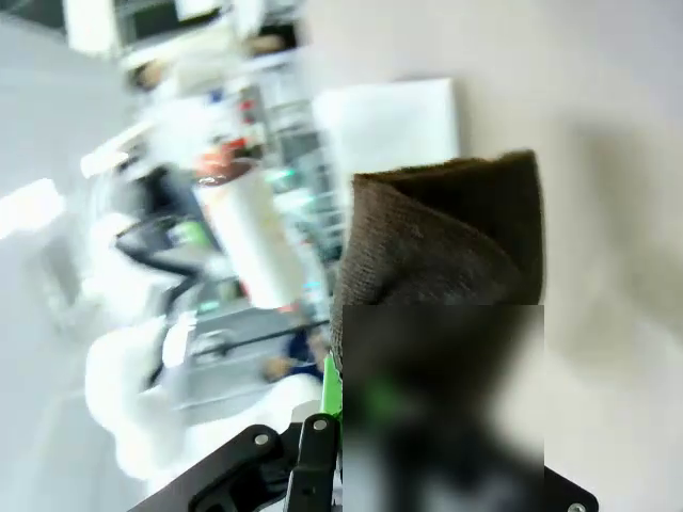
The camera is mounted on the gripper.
the cloth @ column 448, row 236 range from camera: 13cm
point column 233, row 460 z-depth: 9cm
nearer item, point column 575, row 468 vs point column 94, row 31: point column 575, row 468
